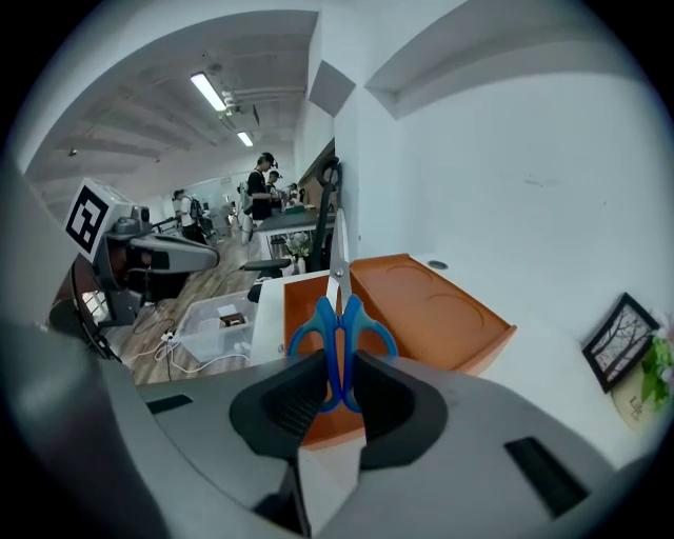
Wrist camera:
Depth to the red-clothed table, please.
I don't see the red-clothed table anywhere in the frame.

